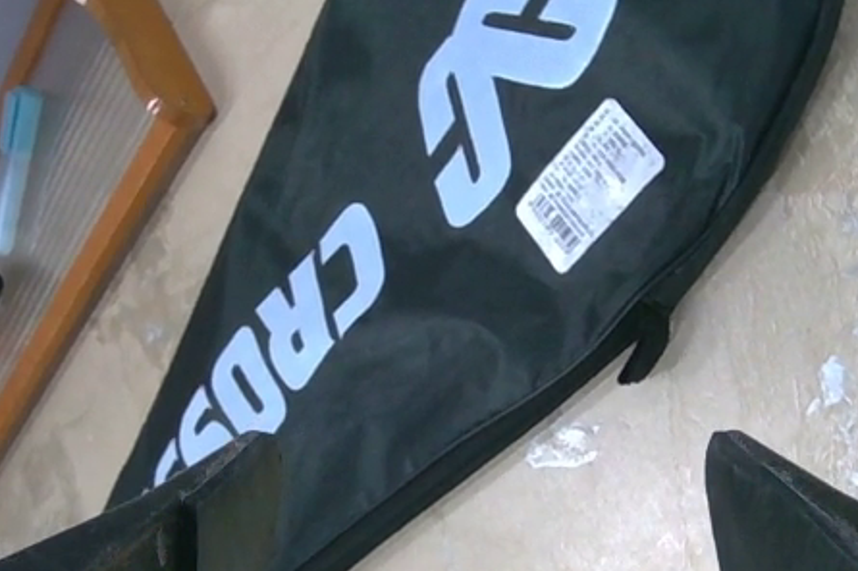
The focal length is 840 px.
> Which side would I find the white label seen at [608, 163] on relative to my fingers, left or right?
I'd say right.
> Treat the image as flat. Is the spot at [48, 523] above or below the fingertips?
The spot at [48, 523] appears below the fingertips in the image.
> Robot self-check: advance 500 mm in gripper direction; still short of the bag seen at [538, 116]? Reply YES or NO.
NO
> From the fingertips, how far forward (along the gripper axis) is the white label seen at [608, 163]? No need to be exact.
16 cm ahead.
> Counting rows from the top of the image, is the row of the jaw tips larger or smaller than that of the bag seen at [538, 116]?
The row number is larger for the jaw tips.
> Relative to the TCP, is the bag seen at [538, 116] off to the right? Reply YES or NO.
YES
